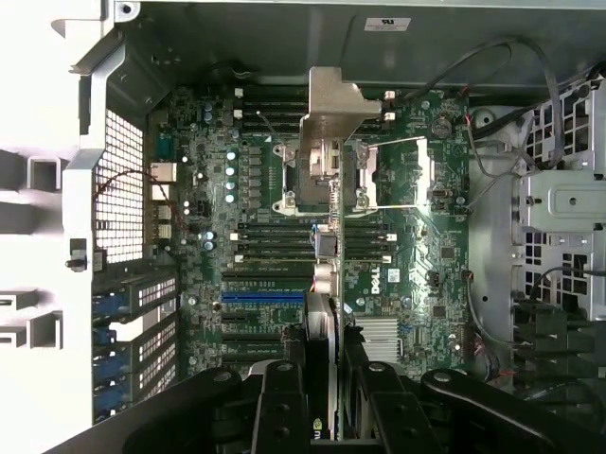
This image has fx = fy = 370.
> What is the distance between the camera and the motherboard seen at (416, 254) in cm?
I'd estimate 36.7 cm.
> Work out which of the spot at pixel (432, 200) and the gpu seen at (324, 284) is closer to the camera.
That would be the gpu seen at (324, 284).
> Could you estimate how far the spot at pixel (504, 154) is from the camera in cm?
Around 38.2 cm.
